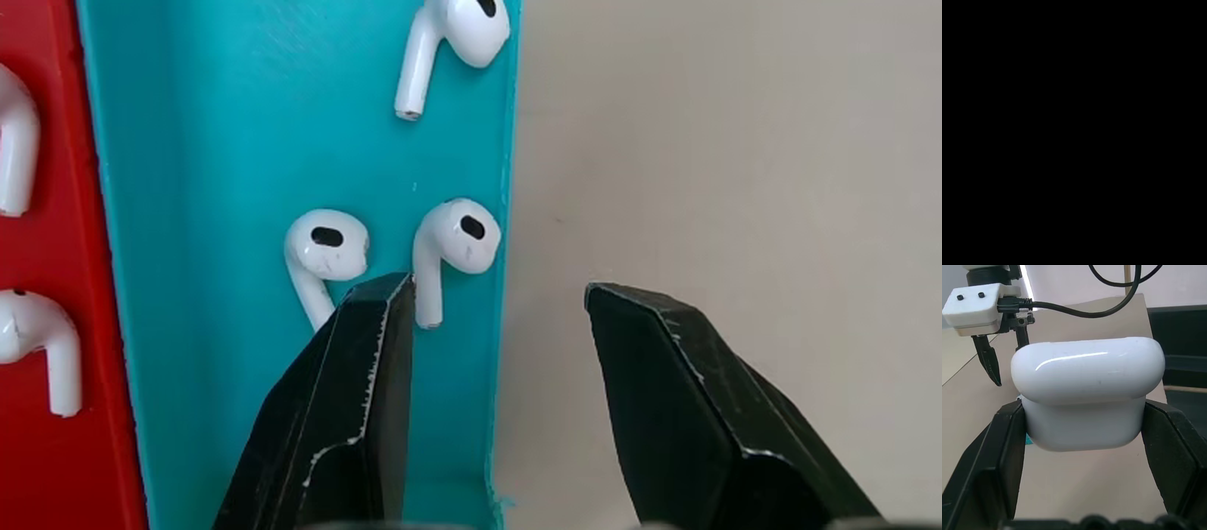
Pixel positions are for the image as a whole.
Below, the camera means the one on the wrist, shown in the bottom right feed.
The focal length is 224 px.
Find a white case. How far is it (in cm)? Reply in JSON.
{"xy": [1088, 391], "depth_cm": 7.1}
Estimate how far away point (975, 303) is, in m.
0.180
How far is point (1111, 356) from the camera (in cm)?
6.9
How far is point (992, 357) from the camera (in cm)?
27.7
